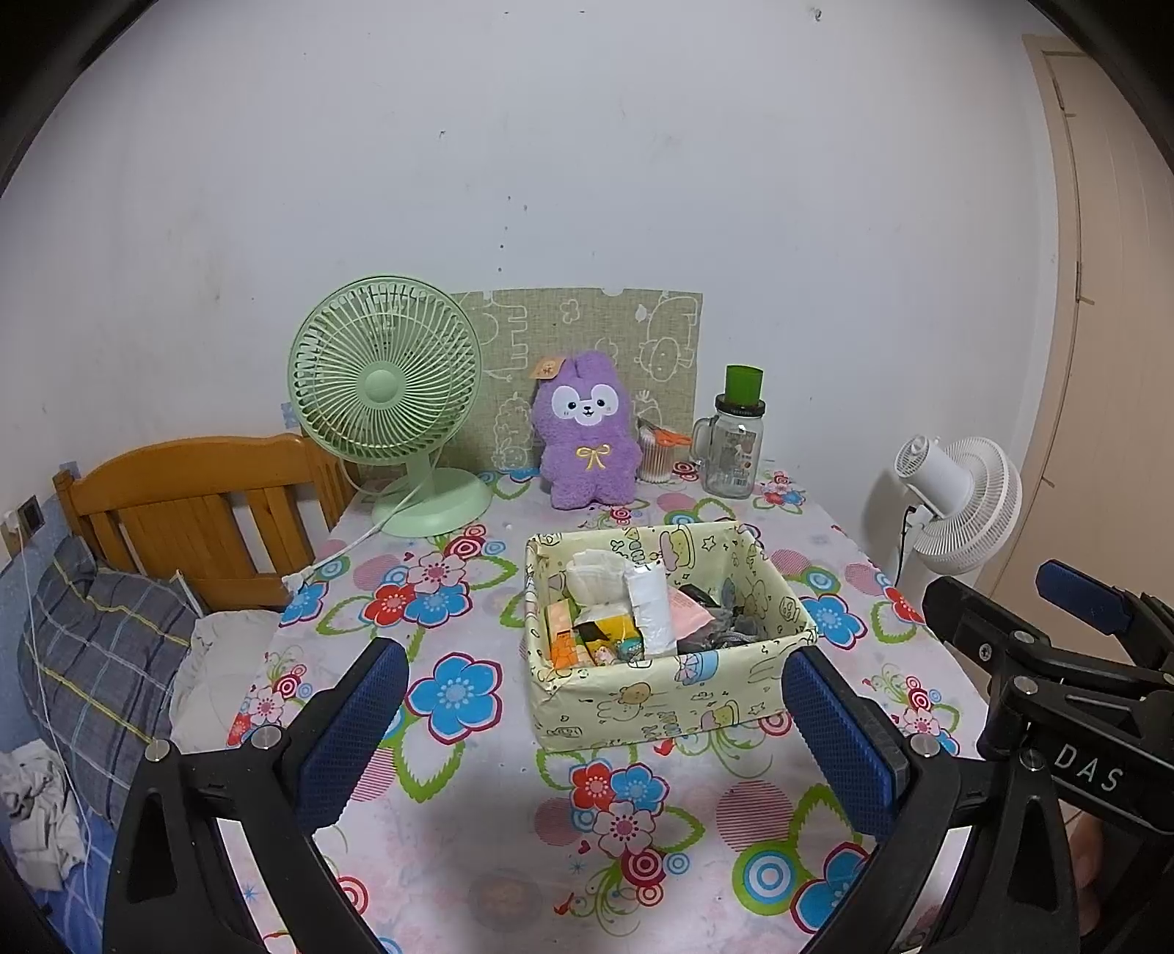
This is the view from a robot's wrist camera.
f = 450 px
Prompt: How wide does the hand have to open to take the purple plush toy?
Response: For the purple plush toy, the width is 4.7 in.

Prompt: If you measured straight from the purple plush toy at (580, 409) to the green desk fan at (385, 362) with a ruler, what would you get?
Response: From the purple plush toy at (580, 409) to the green desk fan at (385, 362) it is 10.7 in.

Prompt: Which is closest to the camera between the green desk fan and the purple plush toy?
Response: Measured from the camera, the closer of the green desk fan and the purple plush toy is the green desk fan.

